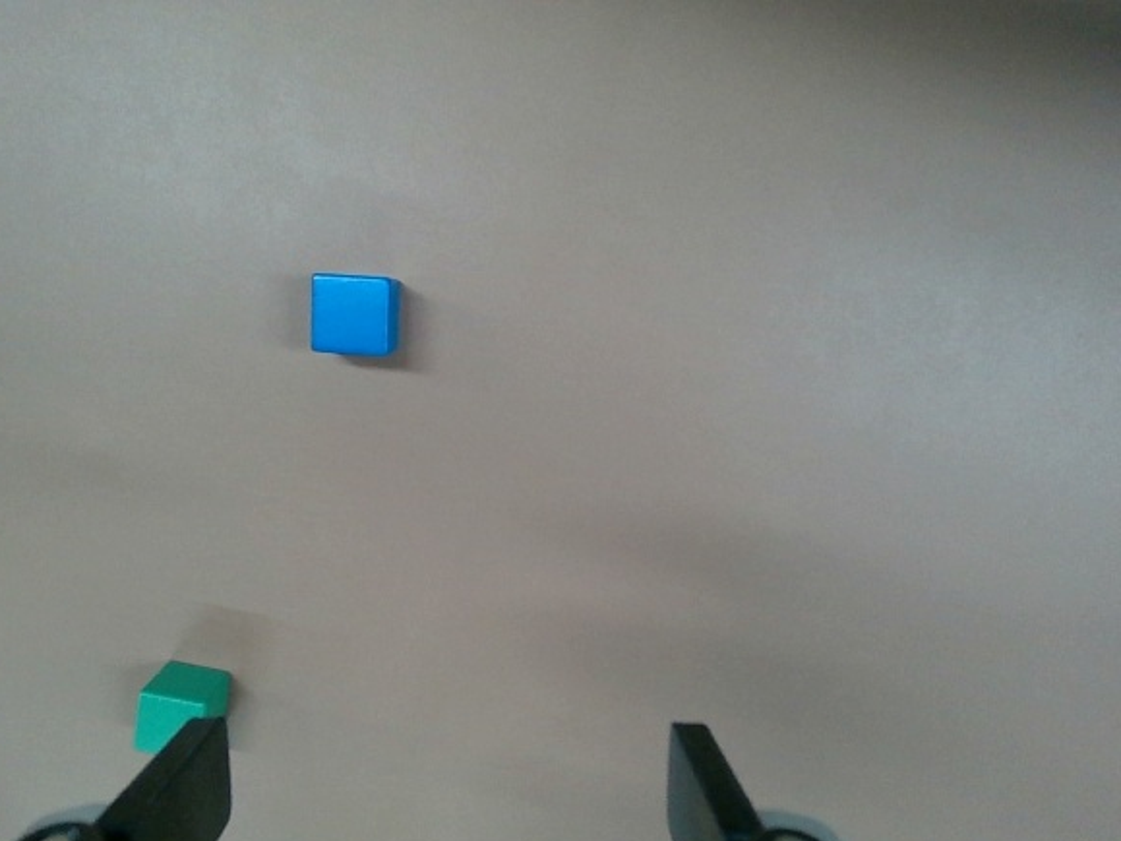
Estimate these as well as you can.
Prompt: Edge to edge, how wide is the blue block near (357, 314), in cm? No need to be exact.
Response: From the image, the width of the blue block near (357, 314) is estimated at 6 cm.

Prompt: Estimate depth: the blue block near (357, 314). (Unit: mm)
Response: Relative to the camera, the blue block near (357, 314) sits at a depth of 484 mm.

